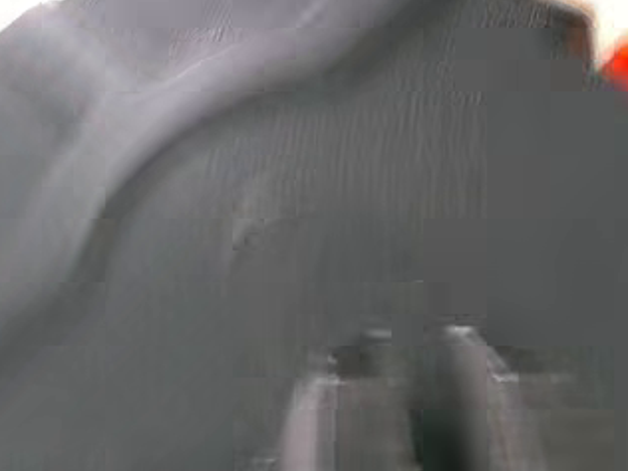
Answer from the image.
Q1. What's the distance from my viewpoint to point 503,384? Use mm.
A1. 70

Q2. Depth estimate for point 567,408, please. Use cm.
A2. 6.9

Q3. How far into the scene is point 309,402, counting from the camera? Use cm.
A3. 7.4

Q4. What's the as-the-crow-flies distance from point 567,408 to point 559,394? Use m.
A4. 0.002

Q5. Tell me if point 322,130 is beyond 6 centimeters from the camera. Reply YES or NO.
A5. YES

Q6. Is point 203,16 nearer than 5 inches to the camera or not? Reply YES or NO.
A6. NO

